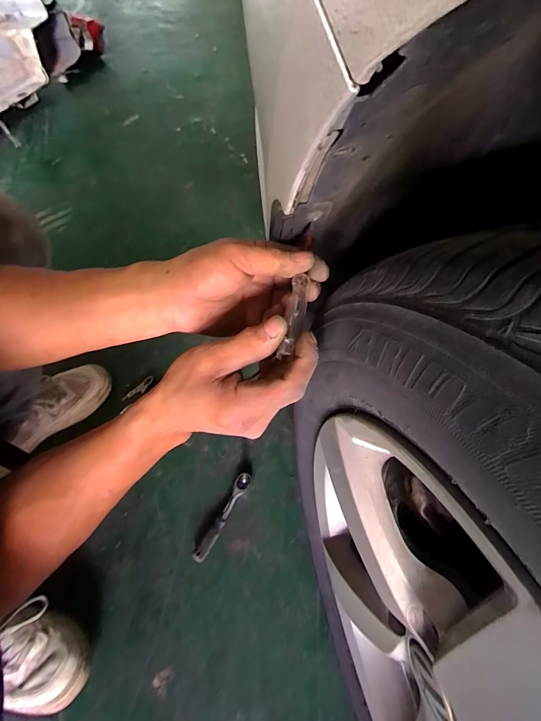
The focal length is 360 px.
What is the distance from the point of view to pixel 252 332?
257mm

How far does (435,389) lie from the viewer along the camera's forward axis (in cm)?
14.4

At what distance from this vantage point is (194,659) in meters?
0.495

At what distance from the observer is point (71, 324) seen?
0.987ft

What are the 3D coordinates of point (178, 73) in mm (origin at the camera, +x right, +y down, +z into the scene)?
(-368, -1144, 1415)

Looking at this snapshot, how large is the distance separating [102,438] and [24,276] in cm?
15.7

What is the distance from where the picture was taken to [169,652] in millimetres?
502

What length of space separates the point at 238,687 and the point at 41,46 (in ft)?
5.848

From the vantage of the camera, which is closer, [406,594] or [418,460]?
[418,460]

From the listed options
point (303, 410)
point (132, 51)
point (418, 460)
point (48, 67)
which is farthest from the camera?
point (132, 51)

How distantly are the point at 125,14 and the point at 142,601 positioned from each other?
7.943 ft

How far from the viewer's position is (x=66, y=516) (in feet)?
0.961

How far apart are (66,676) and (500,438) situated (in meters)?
0.606

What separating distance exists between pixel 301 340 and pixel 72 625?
21.83 inches

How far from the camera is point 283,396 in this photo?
0.238 m

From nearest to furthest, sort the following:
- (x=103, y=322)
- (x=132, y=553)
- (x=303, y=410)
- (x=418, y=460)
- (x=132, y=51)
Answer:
(x=418, y=460) → (x=103, y=322) → (x=303, y=410) → (x=132, y=553) → (x=132, y=51)

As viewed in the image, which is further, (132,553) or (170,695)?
(132,553)

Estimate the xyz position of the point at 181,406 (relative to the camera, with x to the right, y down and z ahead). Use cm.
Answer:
(-6.6, 3.4, 26.1)

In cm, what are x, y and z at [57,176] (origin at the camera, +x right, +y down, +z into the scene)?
(-64.9, -56.2, 108.4)

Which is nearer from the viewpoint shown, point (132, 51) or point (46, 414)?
point (46, 414)

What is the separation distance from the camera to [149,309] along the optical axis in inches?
11.52

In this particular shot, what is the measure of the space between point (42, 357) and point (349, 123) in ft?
0.990

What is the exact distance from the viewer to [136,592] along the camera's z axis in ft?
1.750
